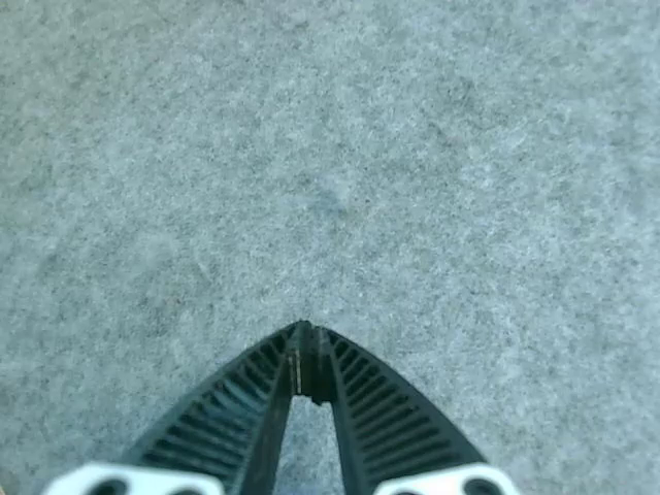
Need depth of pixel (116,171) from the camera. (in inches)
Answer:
8.2 in from the camera.
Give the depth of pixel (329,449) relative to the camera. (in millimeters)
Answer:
The depth is 149 mm.
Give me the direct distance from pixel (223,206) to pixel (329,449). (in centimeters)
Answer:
Estimated: 10.2 cm.
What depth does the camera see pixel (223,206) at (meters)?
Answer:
Depth: 0.192 m.
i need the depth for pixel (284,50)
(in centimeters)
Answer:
It's 22.0 cm away.
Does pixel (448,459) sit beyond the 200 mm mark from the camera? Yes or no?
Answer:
no
